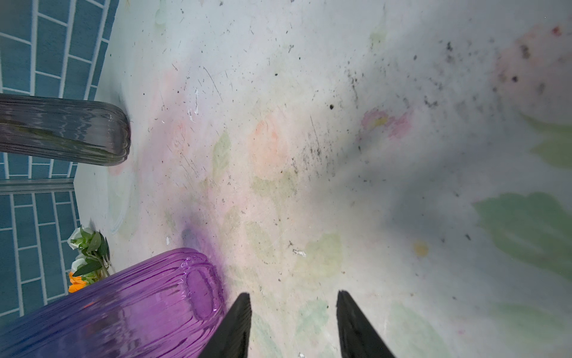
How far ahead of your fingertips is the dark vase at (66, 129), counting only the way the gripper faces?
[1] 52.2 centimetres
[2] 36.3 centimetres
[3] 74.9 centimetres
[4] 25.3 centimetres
4

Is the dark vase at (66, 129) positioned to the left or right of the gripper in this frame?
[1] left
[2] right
1

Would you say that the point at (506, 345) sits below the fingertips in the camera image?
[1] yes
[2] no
1

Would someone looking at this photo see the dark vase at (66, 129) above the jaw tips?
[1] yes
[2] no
1

